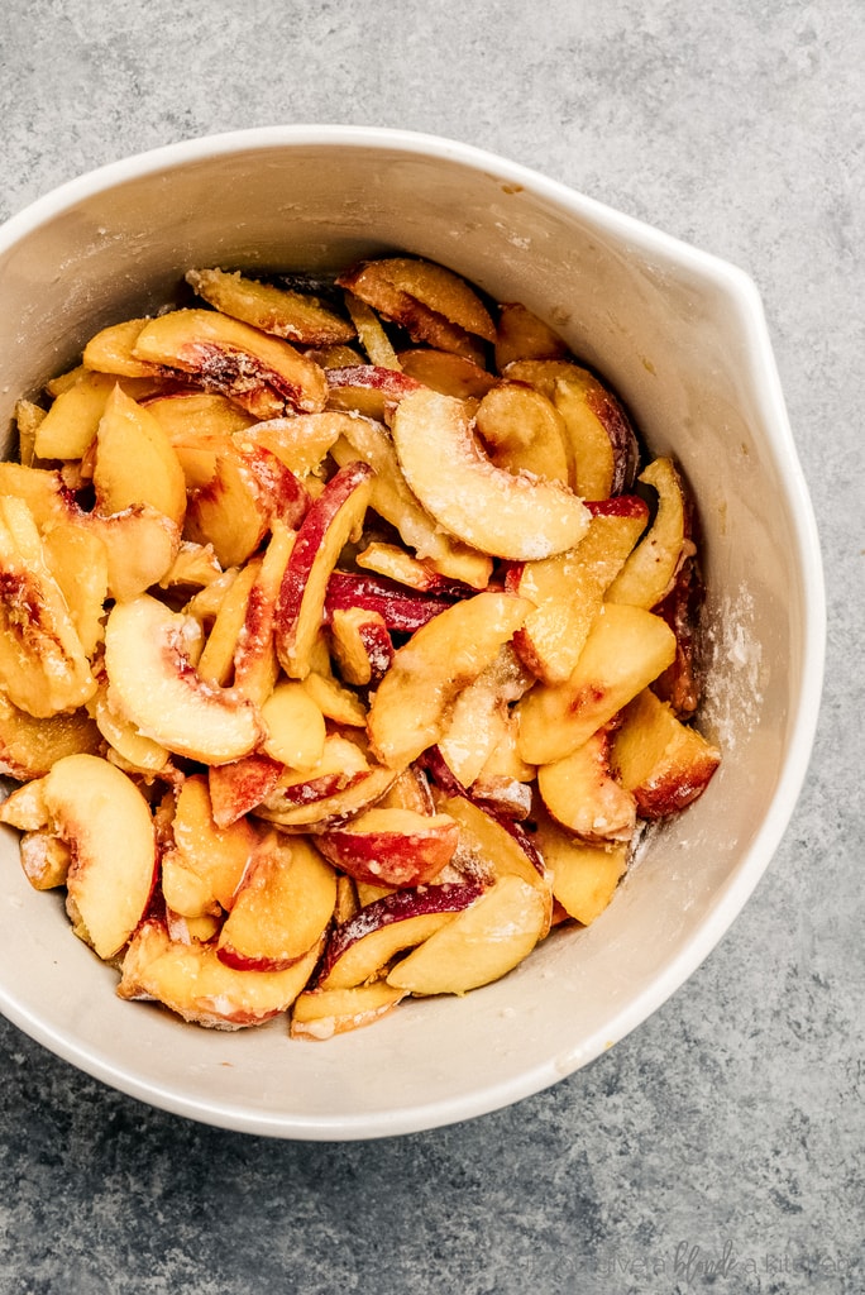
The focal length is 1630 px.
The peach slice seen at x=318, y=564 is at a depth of 45.8cm.
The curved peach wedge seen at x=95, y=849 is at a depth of 45.8cm.
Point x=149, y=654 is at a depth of 45.9cm.
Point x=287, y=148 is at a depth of 43.4cm.
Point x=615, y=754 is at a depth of 48.3cm.
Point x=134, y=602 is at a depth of 46.7cm.
